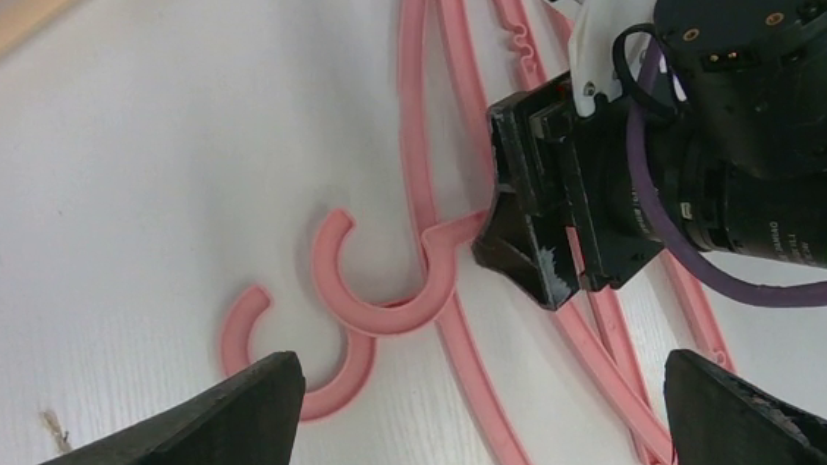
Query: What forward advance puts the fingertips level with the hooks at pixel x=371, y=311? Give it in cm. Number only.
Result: 11.7
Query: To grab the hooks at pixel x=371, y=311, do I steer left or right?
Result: left
